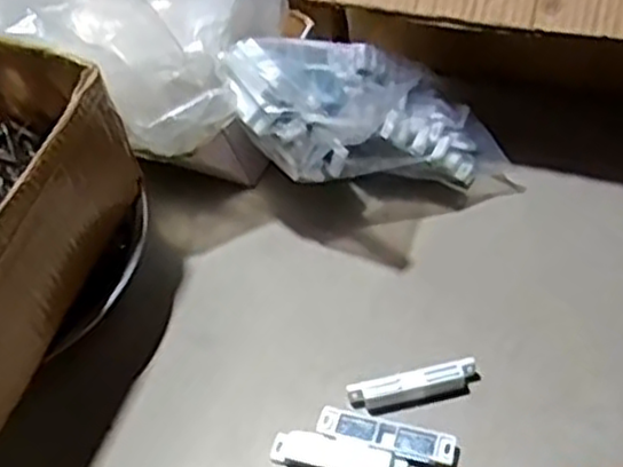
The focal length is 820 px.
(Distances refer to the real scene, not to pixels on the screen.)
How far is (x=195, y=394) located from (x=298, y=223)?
169 mm

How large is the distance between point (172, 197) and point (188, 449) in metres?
0.226

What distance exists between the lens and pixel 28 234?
512mm

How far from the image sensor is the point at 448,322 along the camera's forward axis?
0.614 metres

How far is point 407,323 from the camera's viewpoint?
0.619 m

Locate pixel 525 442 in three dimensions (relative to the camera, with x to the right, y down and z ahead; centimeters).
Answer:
(14.7, 14.4, 55.9)

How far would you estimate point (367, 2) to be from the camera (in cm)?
62.7

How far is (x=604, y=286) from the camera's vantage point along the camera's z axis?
0.626 metres

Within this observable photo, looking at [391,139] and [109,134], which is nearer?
[109,134]

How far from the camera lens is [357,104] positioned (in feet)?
2.104

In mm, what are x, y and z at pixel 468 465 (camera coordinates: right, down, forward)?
(106, 156, 548)

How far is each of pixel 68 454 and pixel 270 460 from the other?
18.5 cm

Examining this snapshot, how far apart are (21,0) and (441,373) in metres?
0.440

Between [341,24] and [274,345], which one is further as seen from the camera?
[341,24]

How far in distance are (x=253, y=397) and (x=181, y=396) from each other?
0.053 m

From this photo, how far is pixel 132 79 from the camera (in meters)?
0.606

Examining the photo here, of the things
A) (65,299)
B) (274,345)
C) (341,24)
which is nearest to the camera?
(65,299)

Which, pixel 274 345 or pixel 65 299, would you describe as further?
pixel 274 345

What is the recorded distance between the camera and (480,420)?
0.567m

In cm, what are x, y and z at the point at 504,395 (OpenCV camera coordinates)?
(13.8, 11.6, 57.9)

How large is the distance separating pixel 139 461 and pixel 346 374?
0.515 ft

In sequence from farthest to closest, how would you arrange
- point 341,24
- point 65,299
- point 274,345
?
point 341,24 → point 274,345 → point 65,299

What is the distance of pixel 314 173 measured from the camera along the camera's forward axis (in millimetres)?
646
